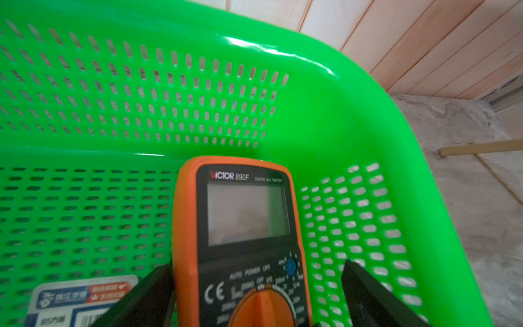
> Does the bright green perforated plastic basket at pixel (x=139, y=85) lie left or right of the jaws? Return JSON.
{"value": "left"}
> If I'm looking through this camera, how far away is the orange-cased black-faced multimeter at pixel (x=265, y=279)? (in millimetres) A rough figure will do. Return JSON.
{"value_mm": 103}
> Could you tell me how far to the left or right the orange-cased black-faced multimeter at pixel (x=265, y=279) is from the fingers? (in millimetres) A rough figure will do. Return JSON. Positive means right.
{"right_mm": 5}
> I'm the arm. In my wrist camera, how far is the orange-cased black-faced multimeter at pixel (x=265, y=279) above or below where I'm pointing? (in millimetres) A rough figure will do. Return JSON. Use signs: + is down.
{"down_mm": 11}
> How far ahead of your fingertips is the bright green perforated plastic basket at pixel (x=139, y=85), counting only the way the gripper faces? (in millimetres) A rough figure will do. Return JSON.
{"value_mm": 54}
